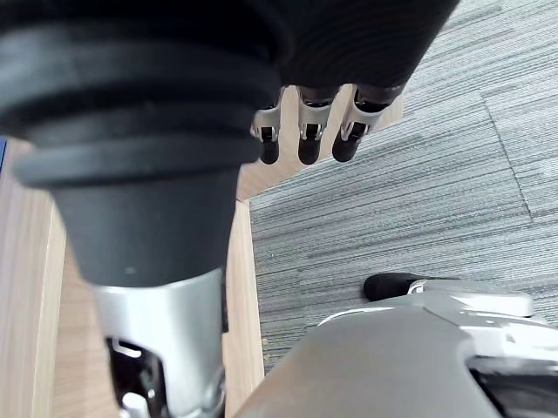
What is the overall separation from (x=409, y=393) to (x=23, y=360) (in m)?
0.335

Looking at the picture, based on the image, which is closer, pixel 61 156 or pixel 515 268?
pixel 61 156

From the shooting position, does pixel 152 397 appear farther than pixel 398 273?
No

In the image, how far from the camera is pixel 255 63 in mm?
61

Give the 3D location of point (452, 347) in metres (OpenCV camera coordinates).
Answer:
(0.065, 0.046, 0.093)

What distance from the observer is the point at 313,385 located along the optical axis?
0.367ft

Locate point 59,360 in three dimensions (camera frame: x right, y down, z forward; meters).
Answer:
(-0.208, 0.140, 0.255)

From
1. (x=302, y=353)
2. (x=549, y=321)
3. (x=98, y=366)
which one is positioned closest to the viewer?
(x=302, y=353)

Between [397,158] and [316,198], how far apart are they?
0.216 m

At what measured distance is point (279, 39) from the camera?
64mm

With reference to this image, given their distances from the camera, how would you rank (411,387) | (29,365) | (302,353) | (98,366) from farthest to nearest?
(98,366)
(29,365)
(302,353)
(411,387)

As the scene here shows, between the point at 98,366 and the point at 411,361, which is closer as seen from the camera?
the point at 411,361

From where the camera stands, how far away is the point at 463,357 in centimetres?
9.0

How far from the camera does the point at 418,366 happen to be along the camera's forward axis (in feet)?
0.274

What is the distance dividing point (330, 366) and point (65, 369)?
279 millimetres

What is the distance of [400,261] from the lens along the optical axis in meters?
0.576

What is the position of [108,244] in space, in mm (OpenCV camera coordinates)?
(-35, 6, 57)

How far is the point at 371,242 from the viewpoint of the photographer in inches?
24.04

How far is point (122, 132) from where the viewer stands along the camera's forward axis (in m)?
0.052

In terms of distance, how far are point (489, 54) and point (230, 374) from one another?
0.962 meters

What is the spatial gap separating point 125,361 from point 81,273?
2.4cm

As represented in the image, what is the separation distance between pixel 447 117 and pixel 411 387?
2.393 ft

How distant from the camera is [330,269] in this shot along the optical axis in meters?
0.631
